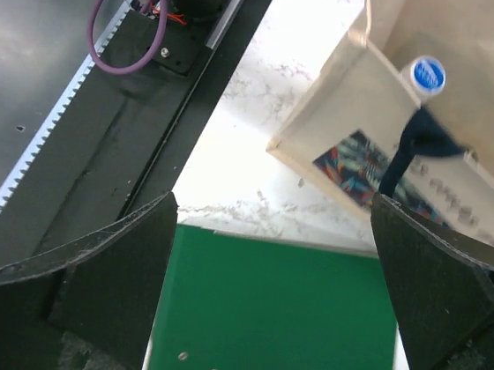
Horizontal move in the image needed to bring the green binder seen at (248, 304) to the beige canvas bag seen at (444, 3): right.
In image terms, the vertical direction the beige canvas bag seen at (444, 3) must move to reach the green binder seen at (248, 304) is down.
